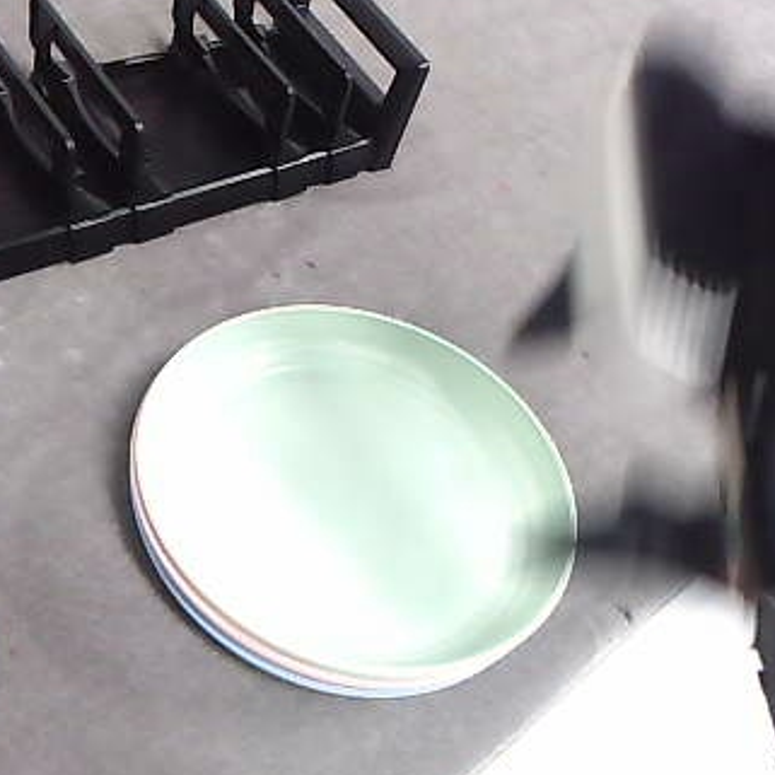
- true width of the green plate: 0.211 m
- the green plate distance from lens: 0.519 m
